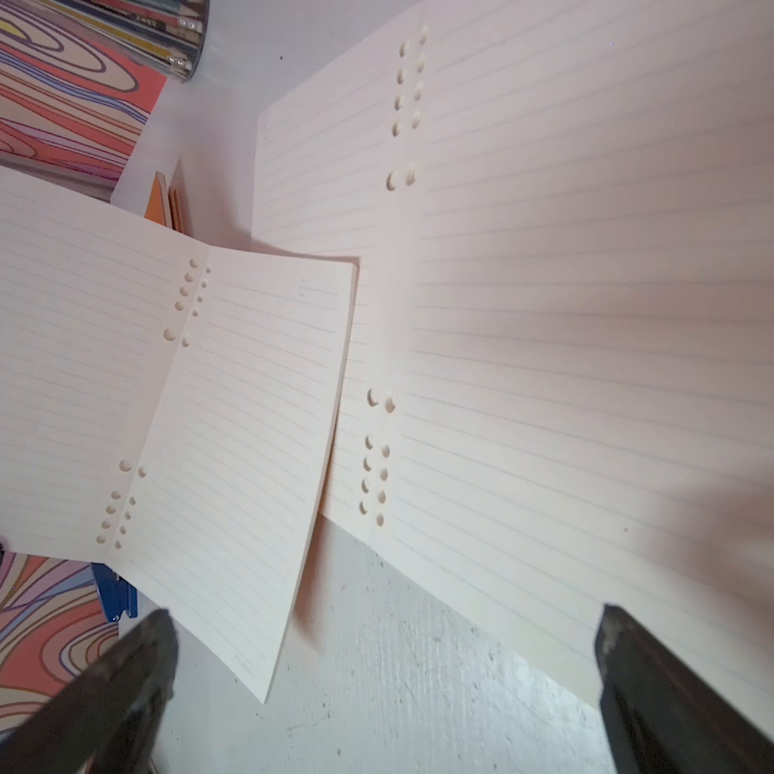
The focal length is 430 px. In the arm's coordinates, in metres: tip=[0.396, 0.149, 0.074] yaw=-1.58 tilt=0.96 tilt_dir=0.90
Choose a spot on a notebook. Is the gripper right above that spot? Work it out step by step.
Notebook: at (102, 412)
Going straight down, the gripper lands at: (537, 571)
Offset right in the image ≈ -0.278 m
Offset up in the image ≈ 0.045 m
Image right, in the arm's axes = (cos(yaw), sin(yaw)) = (cos(-1.58), sin(-1.58)) = (-0.009, -1.000)
Image up, in the arm's axes = (-sin(yaw), cos(yaw)) = (1.000, -0.009)
Move = offset right × image right + offset up × image up = -0.278 × (-0.009, -1.000) + 0.045 × (1.000, -0.009) = (0.048, 0.278) m
Goal = tip + move = (0.396, 0.149) + (0.048, 0.278) = (0.444, 0.427) m
Length of the move = √(0.048² + 0.278²) = 0.282 m
Lined up (within 0.02 m)? 0.282 ≥ 0.02, so no
